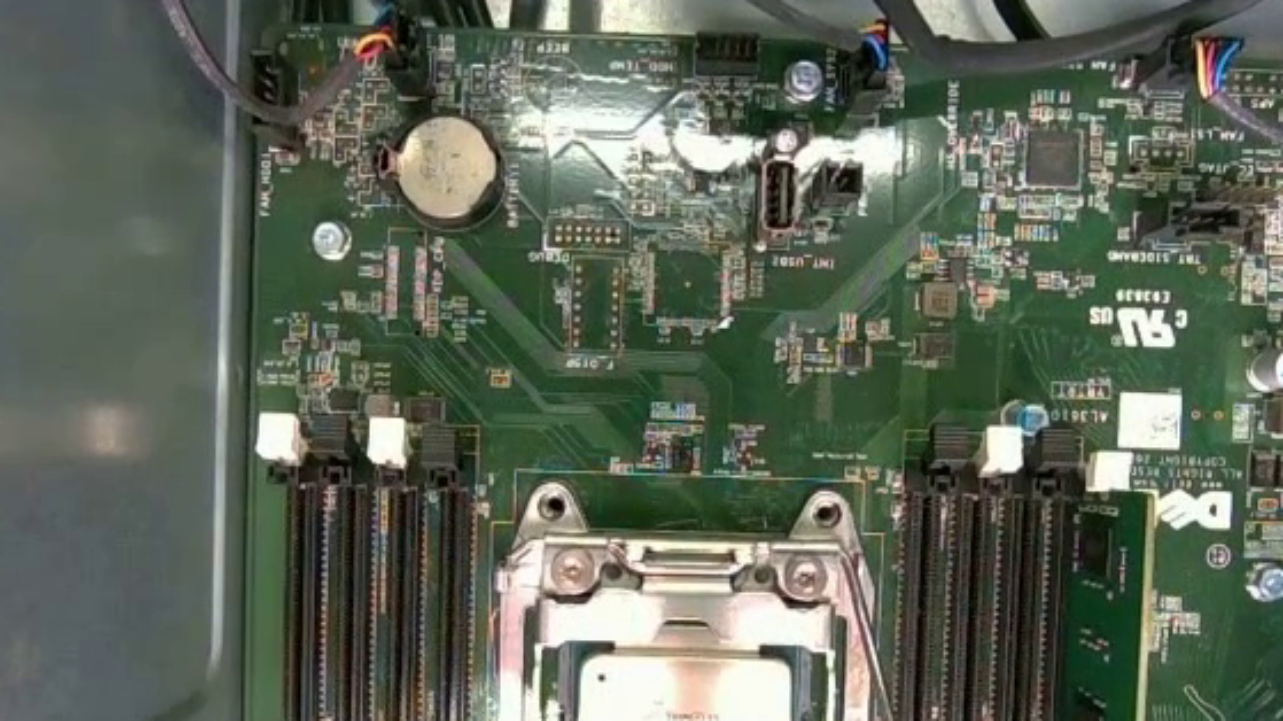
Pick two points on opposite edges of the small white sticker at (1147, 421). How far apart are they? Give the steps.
Physical size ≈ 1.3 cm
Endpoints: (1118, 421), (1180, 421)
Size in the image = 1180 - 1118 = 62 px
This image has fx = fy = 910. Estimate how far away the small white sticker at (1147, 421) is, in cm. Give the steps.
Depth = focal length × physical size / size in the image = 910 × 1.3 / 62 = 19.1 cm
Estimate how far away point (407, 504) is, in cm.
18.5
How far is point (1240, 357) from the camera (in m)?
0.19
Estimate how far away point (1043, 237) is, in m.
0.19
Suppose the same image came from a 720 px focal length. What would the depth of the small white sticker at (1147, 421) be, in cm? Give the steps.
Depth = focal length × physical size / size in the image = 720 × 1.3 / 62 = 15.1 cm
